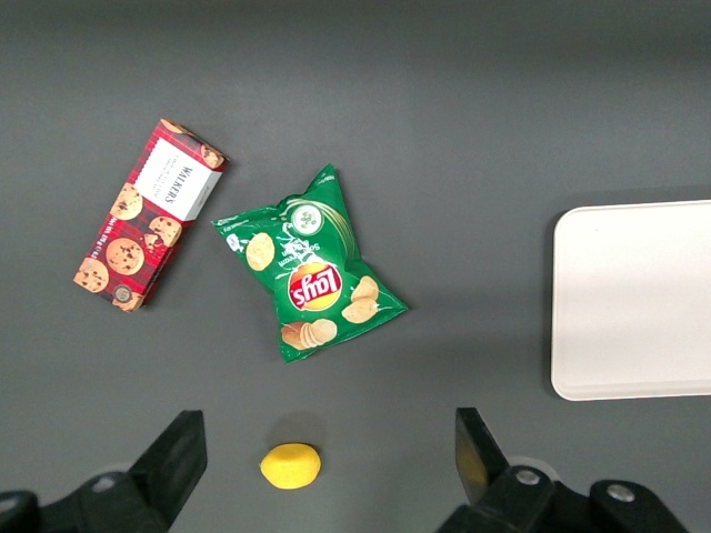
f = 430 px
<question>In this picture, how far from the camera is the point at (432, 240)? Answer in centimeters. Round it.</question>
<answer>54 cm</answer>
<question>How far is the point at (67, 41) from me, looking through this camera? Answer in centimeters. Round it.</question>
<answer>50 cm</answer>
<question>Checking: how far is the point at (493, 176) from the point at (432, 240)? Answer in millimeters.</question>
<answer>107 mm</answer>
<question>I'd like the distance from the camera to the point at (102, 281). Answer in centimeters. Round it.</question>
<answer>51 cm</answer>
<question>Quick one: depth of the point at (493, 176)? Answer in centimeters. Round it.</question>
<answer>53 cm</answer>
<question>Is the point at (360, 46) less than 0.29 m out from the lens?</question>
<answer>No</answer>
